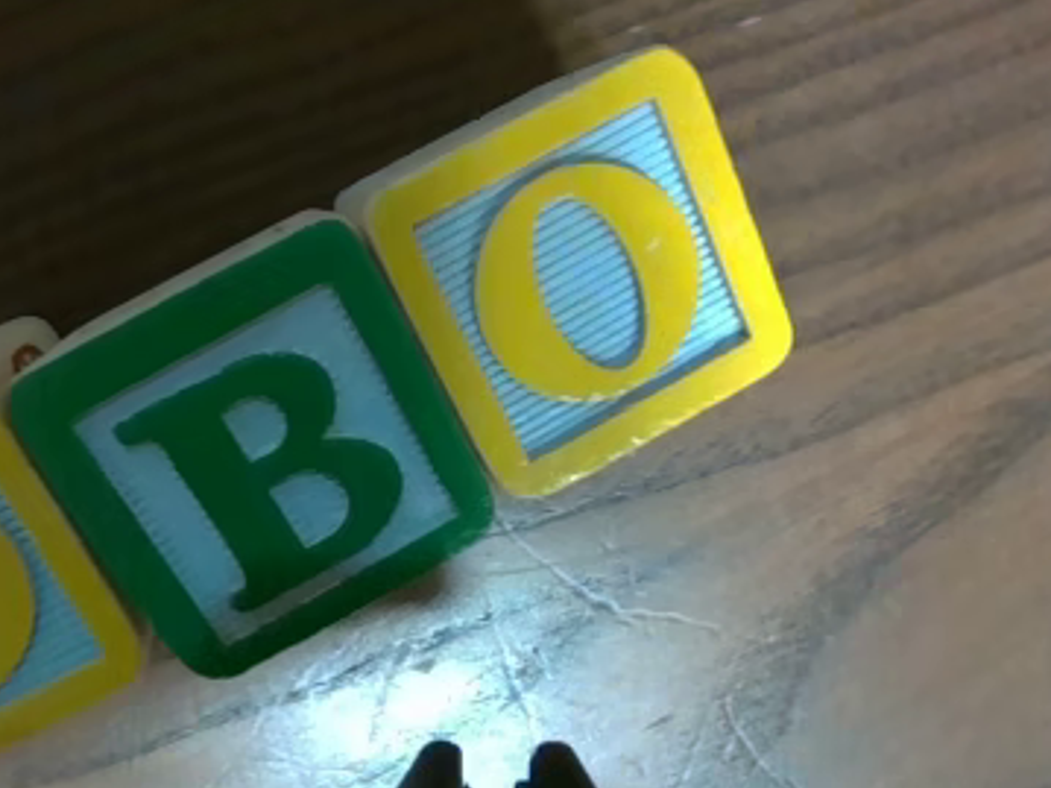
[request] Quick check: width of the wooden block at (560, 224)?
A: 1.2 inches
B: 3.9 inches
C: 2.2 inches
D: 7.2 inches
[reply] A
[request] For this image, determine the depth of the wooden block at (560, 224).
A: 3.1 inches
B: 5.8 inches
[reply] A
